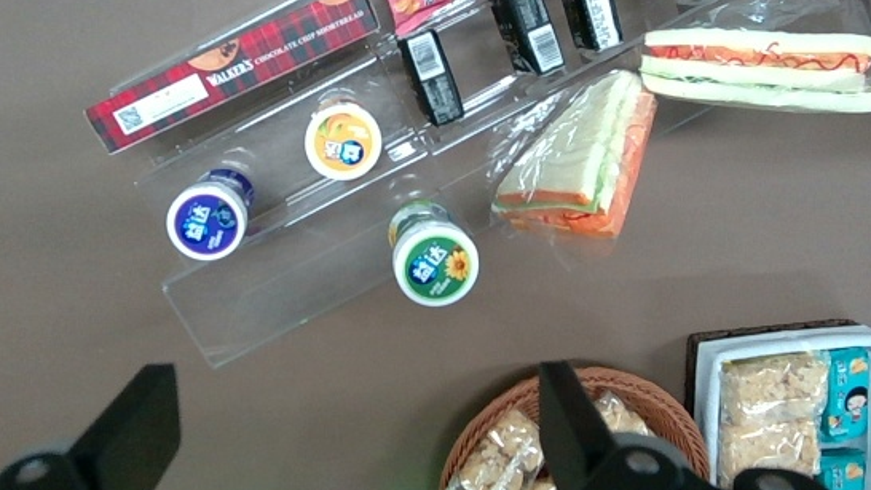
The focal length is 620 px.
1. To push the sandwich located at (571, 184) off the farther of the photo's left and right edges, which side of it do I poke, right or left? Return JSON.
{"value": "right"}
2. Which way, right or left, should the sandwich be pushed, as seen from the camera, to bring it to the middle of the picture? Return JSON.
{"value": "left"}
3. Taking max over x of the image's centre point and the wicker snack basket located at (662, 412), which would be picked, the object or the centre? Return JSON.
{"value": "the object"}
